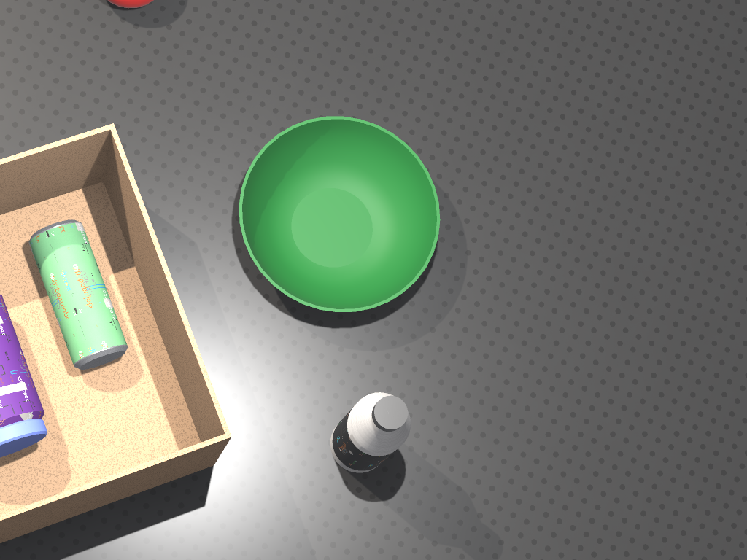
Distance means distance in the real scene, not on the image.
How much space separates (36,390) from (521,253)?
495 millimetres

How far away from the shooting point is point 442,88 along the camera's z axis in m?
2.066

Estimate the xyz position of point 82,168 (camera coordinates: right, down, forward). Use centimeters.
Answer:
(-27.1, -10.4, 191.1)

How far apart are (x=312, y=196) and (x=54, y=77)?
0.910 ft

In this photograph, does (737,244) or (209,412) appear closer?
(209,412)

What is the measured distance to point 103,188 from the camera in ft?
6.498

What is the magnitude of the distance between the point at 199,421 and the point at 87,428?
109 millimetres

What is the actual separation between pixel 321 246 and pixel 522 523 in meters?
0.332

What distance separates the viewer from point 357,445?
1.849 meters

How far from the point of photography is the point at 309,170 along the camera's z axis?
201.1 centimetres

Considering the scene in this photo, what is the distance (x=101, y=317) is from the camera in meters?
1.899

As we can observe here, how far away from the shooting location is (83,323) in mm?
1894

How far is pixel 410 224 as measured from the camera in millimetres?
2002

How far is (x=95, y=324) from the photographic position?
1.895 m

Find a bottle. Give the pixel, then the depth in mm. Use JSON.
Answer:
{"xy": [370, 432], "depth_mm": 1820}

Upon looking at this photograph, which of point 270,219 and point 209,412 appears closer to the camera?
point 209,412

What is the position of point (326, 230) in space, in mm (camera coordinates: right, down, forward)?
(-46, -49, 2007)
